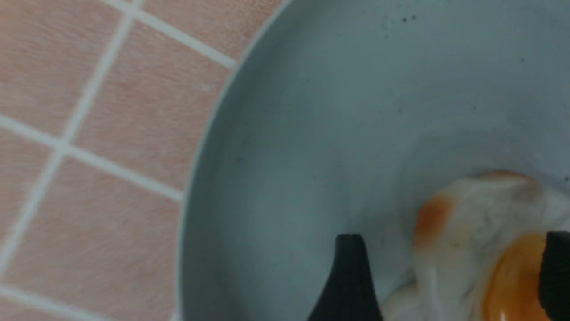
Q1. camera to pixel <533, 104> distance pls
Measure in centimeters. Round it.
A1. 15 centimeters

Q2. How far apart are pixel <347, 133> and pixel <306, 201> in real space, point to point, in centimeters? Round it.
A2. 3 centimeters

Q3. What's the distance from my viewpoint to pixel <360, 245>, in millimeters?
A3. 105 millimeters

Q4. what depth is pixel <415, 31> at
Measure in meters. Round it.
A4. 0.13 meters

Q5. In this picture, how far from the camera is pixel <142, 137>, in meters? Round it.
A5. 0.12 meters

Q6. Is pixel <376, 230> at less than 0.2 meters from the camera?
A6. yes

